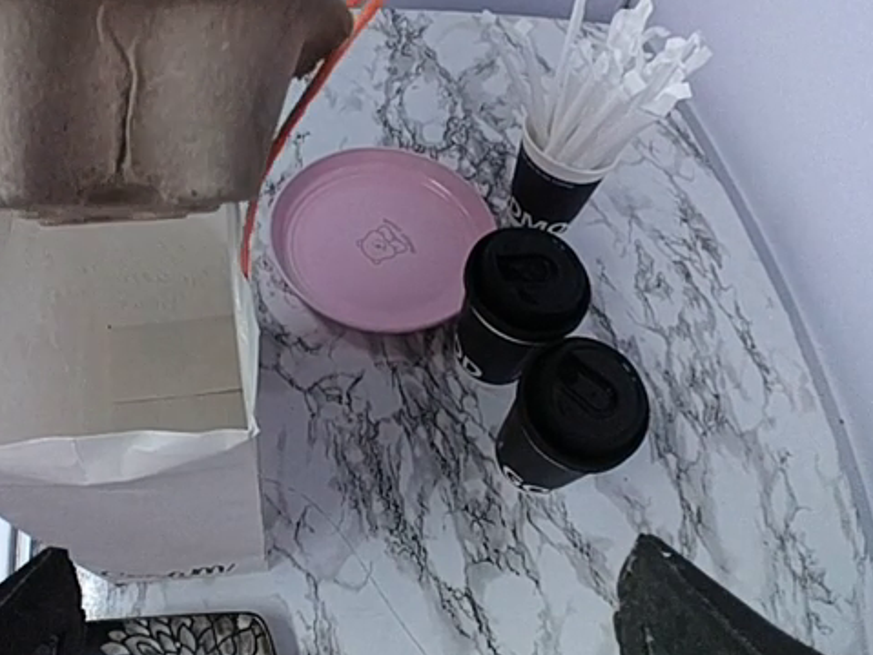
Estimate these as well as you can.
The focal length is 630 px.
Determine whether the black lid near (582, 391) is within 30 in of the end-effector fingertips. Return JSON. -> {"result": true}
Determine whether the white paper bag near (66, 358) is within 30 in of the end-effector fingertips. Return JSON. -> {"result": true}
